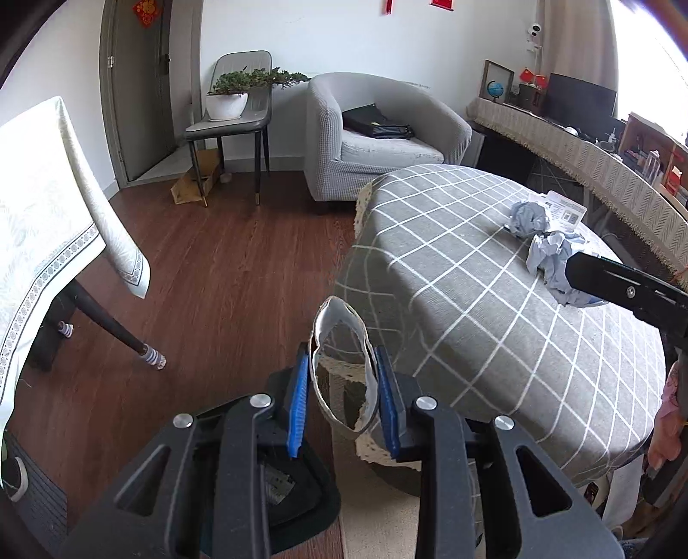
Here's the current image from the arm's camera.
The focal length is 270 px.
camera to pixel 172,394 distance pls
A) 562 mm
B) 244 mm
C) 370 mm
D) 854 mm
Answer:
A
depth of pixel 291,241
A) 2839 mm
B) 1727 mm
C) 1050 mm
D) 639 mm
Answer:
C
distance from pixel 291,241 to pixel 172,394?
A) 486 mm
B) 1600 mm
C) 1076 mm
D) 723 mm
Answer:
D
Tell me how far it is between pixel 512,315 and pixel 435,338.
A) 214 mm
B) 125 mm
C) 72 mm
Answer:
C
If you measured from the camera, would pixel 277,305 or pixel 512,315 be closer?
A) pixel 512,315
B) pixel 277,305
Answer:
A
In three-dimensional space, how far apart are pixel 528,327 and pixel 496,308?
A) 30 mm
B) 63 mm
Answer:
A
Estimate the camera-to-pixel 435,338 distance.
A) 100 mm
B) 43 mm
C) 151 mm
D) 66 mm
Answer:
C
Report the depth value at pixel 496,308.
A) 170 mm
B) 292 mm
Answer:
A
